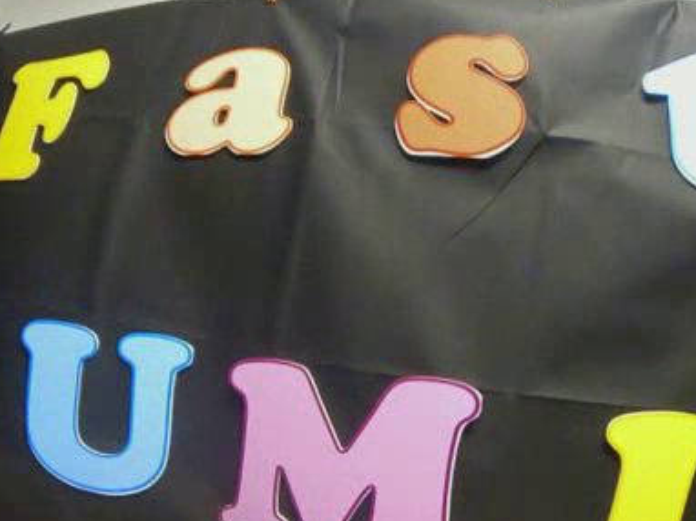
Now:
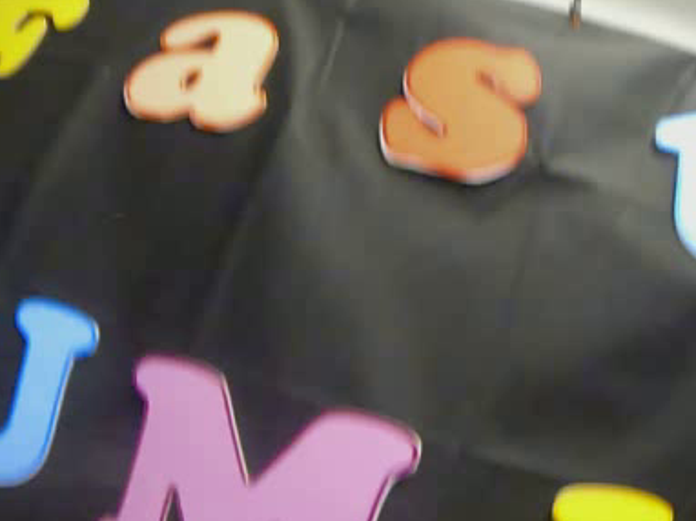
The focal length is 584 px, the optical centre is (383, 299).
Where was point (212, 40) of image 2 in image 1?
[231, 76]
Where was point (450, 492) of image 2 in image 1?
[515, 434]
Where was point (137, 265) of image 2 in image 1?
[213, 286]
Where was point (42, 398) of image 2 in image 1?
[154, 413]
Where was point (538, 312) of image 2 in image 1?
[564, 266]
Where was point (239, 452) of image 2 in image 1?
[330, 429]
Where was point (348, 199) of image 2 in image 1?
[381, 195]
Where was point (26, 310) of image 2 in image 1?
[125, 343]
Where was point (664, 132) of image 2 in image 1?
[650, 81]
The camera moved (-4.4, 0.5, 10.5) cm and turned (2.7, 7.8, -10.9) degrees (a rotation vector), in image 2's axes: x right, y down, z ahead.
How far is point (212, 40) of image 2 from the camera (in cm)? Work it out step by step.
Match in image 1: (231, 76)
Lens distortion: too large to triangulate
Estimated depth ≈ 86.0 cm
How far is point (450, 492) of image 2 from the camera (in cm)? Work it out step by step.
Match in image 1: (515, 434)
Lens distortion: too large to triangulate
Estimated depth ≈ 62.2 cm
